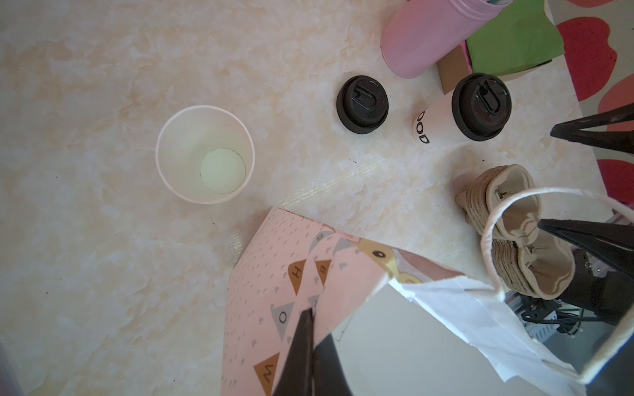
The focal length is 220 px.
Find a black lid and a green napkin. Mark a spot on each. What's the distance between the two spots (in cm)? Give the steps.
Black lid: pixel (480, 106), depth ≈ 29.8 cm
Green napkin: pixel (514, 41), depth ≈ 42.7 cm
Offset across the image ≈ 23.2 cm
Depth offset = 42.7 - 29.8 = 12.9 cm
Total distance = √(offset across the image² + depth offset²) = √(23.2² + 12.9²) = 26.5 cm
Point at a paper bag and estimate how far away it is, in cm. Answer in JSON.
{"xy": [274, 274], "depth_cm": 16.0}
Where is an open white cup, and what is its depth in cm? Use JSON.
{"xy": [205, 154], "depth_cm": 30.7}
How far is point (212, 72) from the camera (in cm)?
33.6
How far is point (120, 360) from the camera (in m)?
0.293
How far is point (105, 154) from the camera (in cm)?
29.9
